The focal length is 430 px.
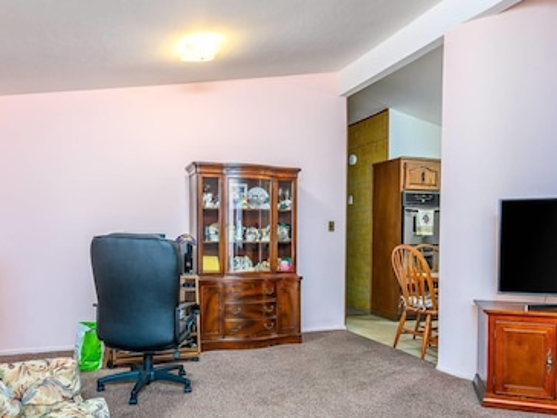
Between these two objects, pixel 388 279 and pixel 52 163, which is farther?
pixel 388 279

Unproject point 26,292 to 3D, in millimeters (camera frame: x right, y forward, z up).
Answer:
(-2291, 3770, -759)

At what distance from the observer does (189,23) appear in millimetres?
3101

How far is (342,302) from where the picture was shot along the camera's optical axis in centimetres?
480

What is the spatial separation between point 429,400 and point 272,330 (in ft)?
5.37

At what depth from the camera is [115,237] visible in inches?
104

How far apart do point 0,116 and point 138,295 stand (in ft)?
7.89

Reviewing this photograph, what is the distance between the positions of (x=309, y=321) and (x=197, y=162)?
6.79 ft

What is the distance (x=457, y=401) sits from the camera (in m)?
2.72

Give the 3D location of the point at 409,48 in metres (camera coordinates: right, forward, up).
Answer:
(1.07, 3.78, 1.31)

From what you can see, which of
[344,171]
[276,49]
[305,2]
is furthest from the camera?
[344,171]

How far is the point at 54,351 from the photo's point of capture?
3.73 meters

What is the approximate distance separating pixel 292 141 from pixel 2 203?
2.85 meters

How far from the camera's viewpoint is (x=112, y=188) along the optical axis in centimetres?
406

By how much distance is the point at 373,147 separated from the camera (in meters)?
6.00

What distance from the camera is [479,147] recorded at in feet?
10.7

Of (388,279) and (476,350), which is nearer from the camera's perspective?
(476,350)

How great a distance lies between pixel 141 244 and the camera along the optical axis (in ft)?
8.59

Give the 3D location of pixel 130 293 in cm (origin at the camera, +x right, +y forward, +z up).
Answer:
(-93, 263, -53)

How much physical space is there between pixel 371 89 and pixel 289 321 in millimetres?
2865

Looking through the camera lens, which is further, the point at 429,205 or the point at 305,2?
the point at 429,205

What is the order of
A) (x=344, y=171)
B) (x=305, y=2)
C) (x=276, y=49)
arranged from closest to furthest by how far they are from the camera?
1. (x=305, y=2)
2. (x=276, y=49)
3. (x=344, y=171)

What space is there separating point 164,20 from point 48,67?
112 centimetres
